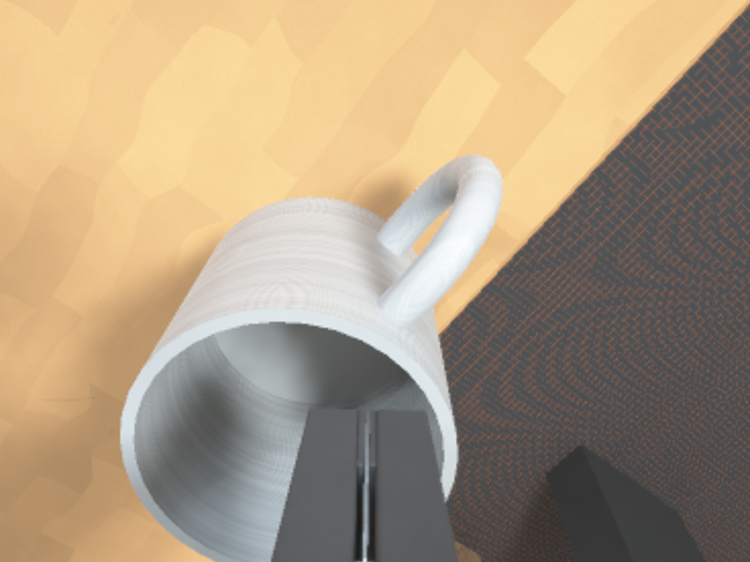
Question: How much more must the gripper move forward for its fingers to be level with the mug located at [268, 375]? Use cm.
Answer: About 9.5 cm, forward only.

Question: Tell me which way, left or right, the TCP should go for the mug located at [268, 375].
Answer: Easy: left.

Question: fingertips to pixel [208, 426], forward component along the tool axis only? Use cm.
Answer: About 5.9 cm.

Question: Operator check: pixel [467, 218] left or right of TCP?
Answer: Going by the photo, right.

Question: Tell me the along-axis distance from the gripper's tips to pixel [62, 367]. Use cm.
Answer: Something like 9.9 cm.

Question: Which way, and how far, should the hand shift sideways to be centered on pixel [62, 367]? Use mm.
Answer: That's 108 mm to the left.

